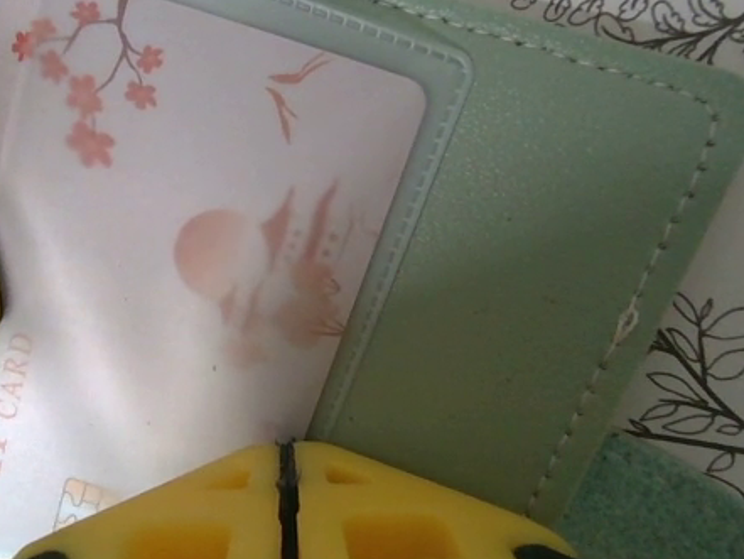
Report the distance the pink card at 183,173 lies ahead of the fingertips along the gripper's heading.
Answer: 1.5cm.
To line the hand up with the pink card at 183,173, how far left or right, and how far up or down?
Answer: Left: 1.4cm; up: 4.0cm.
